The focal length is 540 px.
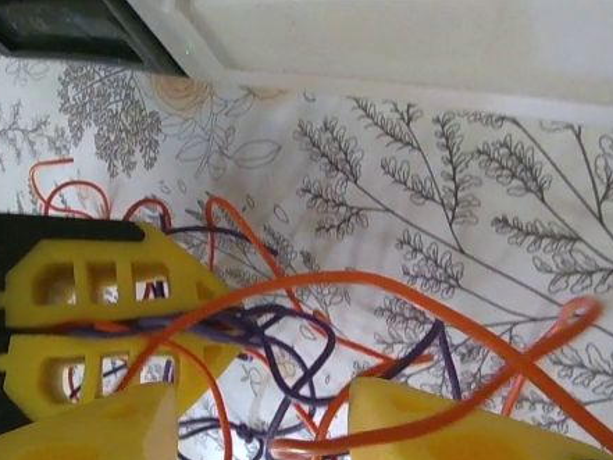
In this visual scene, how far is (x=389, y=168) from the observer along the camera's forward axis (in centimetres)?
14.1

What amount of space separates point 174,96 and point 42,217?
0.082m

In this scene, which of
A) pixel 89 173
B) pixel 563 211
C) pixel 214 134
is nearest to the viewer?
pixel 563 211

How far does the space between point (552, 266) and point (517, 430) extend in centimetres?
5.5

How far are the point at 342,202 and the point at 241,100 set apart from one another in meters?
0.048

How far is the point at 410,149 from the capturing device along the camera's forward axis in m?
0.137

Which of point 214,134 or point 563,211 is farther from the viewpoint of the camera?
point 214,134

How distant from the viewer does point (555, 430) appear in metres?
0.126

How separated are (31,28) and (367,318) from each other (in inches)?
5.72

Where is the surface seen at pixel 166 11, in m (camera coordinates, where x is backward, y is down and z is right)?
(-0.113, -0.047, -0.030)

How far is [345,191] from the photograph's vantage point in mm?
150

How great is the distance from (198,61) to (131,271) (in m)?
0.054

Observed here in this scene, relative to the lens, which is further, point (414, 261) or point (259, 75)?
point (414, 261)

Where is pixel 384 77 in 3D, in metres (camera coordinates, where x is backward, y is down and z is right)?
(-0.099, -0.028, 0.014)

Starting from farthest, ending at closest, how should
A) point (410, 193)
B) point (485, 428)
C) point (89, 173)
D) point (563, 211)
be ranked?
point (89, 173) → point (410, 193) → point (563, 211) → point (485, 428)

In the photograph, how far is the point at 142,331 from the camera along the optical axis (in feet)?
0.421

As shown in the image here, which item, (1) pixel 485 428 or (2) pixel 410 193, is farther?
(2) pixel 410 193

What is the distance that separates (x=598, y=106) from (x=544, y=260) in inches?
1.91

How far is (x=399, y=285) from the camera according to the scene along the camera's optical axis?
0.467 feet

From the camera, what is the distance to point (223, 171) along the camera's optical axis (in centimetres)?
18.0

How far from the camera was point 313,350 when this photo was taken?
167mm

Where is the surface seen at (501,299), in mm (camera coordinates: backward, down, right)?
(-129, 16, 44)

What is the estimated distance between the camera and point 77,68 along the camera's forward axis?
0.228 meters
